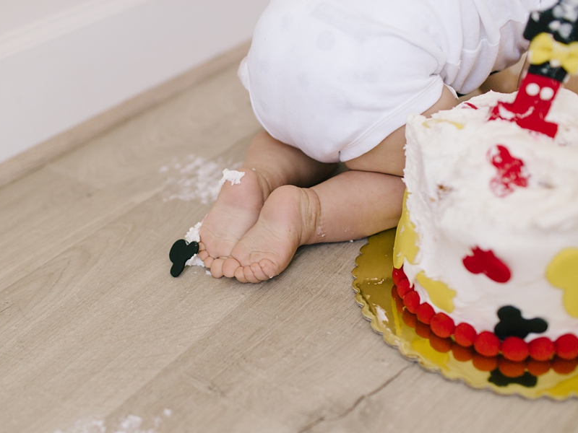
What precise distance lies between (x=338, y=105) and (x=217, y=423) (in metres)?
0.39

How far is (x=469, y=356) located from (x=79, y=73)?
89 centimetres

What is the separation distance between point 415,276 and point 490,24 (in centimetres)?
34

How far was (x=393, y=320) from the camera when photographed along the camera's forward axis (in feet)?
2.35

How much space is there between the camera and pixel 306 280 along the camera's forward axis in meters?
0.80

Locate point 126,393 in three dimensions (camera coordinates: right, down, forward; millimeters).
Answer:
(-177, 193, 670)

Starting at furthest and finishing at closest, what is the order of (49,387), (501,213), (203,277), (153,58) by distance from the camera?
(153,58), (203,277), (49,387), (501,213)

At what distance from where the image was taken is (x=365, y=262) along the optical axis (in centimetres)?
81

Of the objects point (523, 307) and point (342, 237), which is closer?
point (523, 307)

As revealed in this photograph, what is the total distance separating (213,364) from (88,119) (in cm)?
70

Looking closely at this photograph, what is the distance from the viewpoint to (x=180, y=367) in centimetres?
69

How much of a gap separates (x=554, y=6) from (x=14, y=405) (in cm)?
71

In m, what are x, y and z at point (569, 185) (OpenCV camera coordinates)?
(0.26, -0.03, 0.58)

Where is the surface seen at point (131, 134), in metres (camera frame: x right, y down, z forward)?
(-0.31, -0.16, 1.21)

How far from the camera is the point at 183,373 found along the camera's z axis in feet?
2.25

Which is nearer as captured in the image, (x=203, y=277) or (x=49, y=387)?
(x=49, y=387)

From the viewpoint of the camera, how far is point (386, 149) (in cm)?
79

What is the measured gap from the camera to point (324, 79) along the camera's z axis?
0.74 metres

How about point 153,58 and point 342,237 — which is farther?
point 153,58

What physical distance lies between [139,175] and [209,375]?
504 mm

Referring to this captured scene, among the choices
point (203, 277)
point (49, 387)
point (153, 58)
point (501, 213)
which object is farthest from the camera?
point (153, 58)

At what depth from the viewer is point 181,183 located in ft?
3.41

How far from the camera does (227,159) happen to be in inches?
42.6
